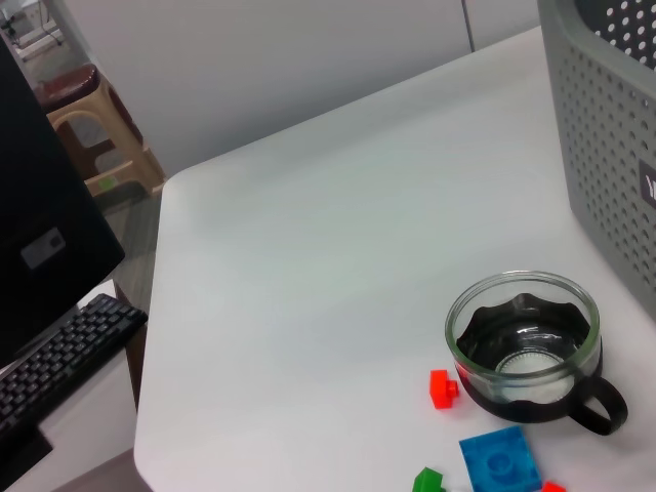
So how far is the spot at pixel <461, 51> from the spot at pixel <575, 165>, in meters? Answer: My estimate is 0.381 m.
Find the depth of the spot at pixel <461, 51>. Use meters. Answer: The spot at pixel <461, 51> sits about 0.711 m away.
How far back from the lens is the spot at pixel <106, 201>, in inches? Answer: The depth is 99.6 in.
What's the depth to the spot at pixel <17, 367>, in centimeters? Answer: Close to 82.5 cm.
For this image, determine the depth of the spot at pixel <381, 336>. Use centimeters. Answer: About 40.4 cm.
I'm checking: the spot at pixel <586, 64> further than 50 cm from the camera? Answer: No.
